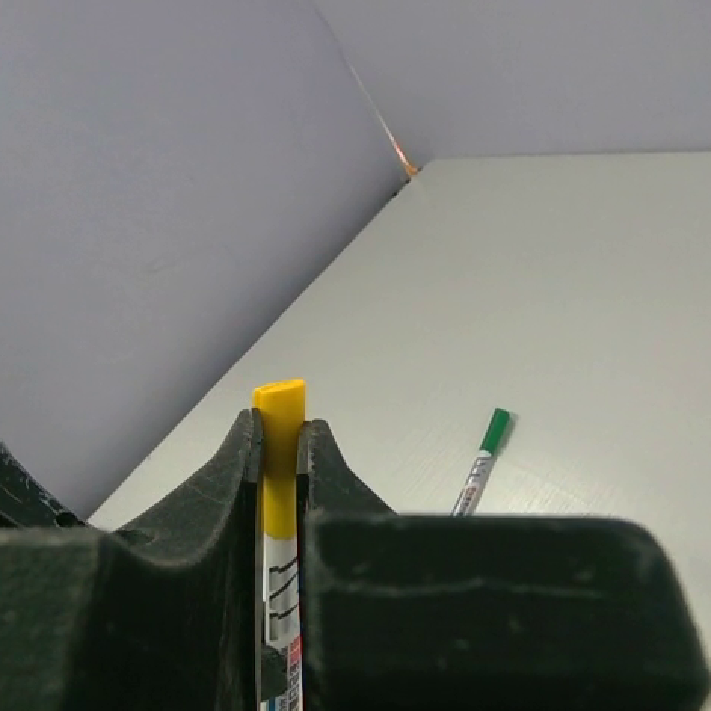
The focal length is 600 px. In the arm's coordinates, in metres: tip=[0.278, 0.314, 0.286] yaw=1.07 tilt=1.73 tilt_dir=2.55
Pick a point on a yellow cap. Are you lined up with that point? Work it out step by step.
Yellow cap: pixel (281, 400)
Going straight down, the gripper lands at: (302, 425)
Offset right in the image ≈ 0.000 m
Offset up in the image ≈ -0.001 m
Image right, in the arm's axes = (cos(yaw), sin(yaw)) = (cos(1.07), sin(1.07)) = (0.480, 0.877)
Image up, in the arm's axes = (-sin(yaw), cos(yaw)) = (-0.877, 0.480)
Move = offset right × image right + offset up × image up = 0.000 × (0.480, 0.877) + (-0.001) × (-0.877, 0.480) = (0.001, 0.000) m
Goal = tip + move = (0.278, 0.314) + (0.001, 0.000) = (0.279, 0.314) m
Length of the move = √(0.001² + 0.000²) = 0.001 m
Lined up (within 0.02 m)? 0.001 < 0.02, so yes
